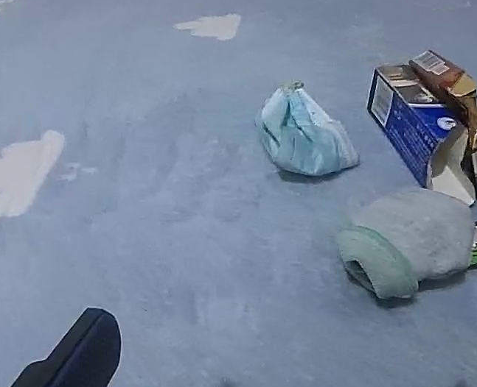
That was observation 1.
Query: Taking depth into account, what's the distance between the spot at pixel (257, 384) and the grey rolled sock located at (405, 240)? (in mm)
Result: 108 mm
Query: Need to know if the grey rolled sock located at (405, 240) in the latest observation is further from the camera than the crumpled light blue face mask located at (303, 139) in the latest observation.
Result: no
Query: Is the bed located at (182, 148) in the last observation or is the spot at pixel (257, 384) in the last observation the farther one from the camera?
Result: the bed located at (182, 148) in the last observation
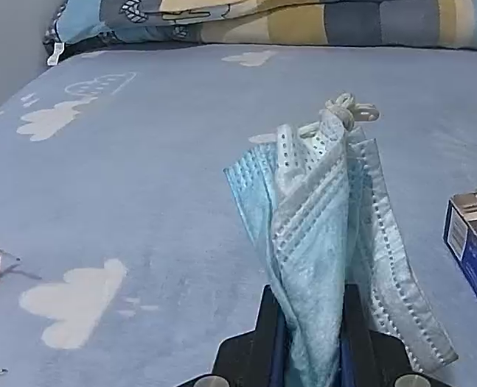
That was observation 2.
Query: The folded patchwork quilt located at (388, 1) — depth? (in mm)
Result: 735 mm
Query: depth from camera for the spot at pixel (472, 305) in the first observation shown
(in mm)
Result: 240 mm
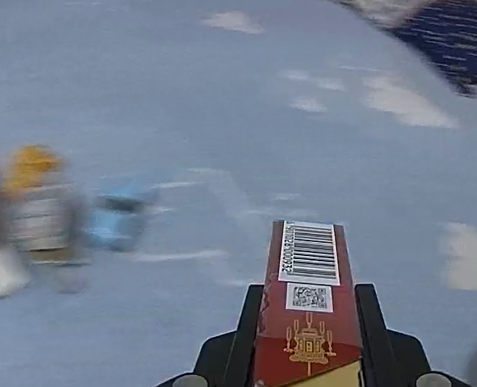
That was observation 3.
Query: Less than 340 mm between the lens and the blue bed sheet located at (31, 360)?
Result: yes
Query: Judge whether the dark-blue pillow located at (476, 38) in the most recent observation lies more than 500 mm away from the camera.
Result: yes
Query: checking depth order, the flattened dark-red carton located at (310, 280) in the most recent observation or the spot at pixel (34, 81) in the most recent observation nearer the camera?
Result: the flattened dark-red carton located at (310, 280) in the most recent observation
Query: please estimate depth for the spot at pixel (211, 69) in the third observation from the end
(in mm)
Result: 427 mm
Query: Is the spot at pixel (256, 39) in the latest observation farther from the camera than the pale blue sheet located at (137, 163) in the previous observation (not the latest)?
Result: yes
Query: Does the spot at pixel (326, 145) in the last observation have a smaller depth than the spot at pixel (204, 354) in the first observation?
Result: no
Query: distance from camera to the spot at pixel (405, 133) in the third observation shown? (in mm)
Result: 509 mm
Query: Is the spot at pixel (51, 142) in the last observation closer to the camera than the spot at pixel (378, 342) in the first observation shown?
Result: no
